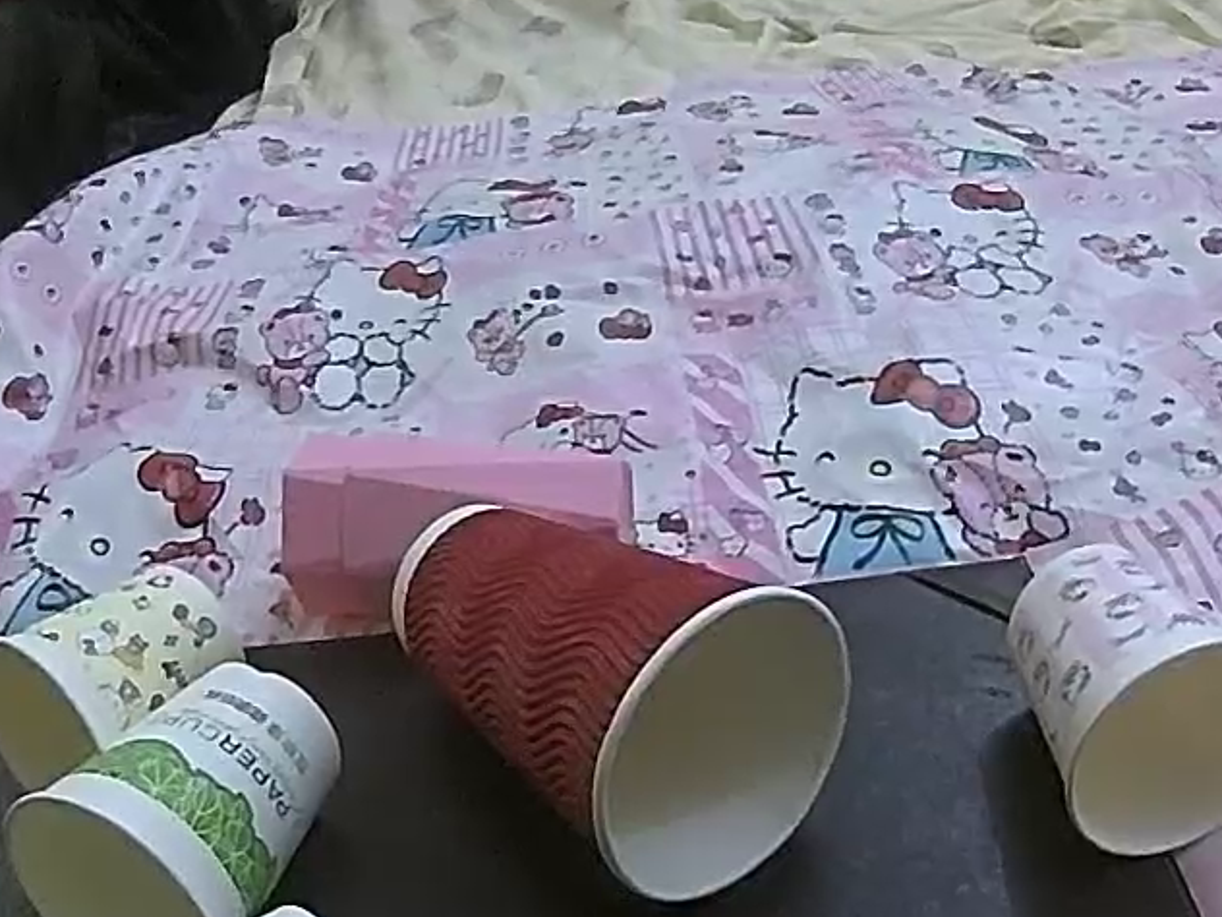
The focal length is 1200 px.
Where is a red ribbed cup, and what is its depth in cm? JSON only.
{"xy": [623, 697], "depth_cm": 27.3}
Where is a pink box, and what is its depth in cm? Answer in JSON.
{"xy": [354, 538], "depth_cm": 41.3}
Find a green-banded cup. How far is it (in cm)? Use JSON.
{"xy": [178, 823], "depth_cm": 28.4}
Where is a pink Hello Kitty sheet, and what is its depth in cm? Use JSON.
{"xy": [1184, 349], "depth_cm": 48.0}
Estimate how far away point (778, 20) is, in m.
1.022
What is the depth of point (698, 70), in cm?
93.3
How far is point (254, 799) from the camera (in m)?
0.307
